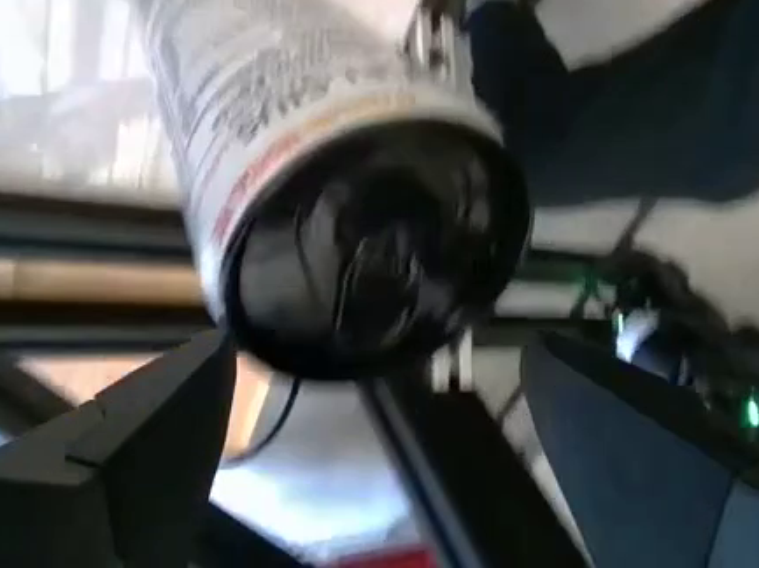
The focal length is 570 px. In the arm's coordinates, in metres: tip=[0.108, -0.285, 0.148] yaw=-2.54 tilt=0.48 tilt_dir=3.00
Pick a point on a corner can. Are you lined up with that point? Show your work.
Corner can: at (328, 183)
Going straight down, the gripper lands at: (388, 356)
Offset right in the image ≈ -0.012 m
Offset up in the image ≈ 0.041 m
Image right, in the arm's axes = (cos(yaw), sin(yaw)) = (cos(-2.54), sin(-2.54)) = (-0.824, -0.566)
Image up, in the arm's axes = (-sin(yaw), cos(yaw)) = (0.566, -0.824)
Move = offset right × image right + offset up × image up = -0.012 × (-0.824, -0.566) + 0.041 × (0.566, -0.824) = (0.033, -0.027) m
Target = tip + move = (0.108, -0.285) + (0.033, -0.027) = (0.141, -0.312) m
Distance to move = √(0.033² + (-0.027)²) = 0.043 m
Lined up (within 0.02 m)? 0.043 ≥ 0.02, so no
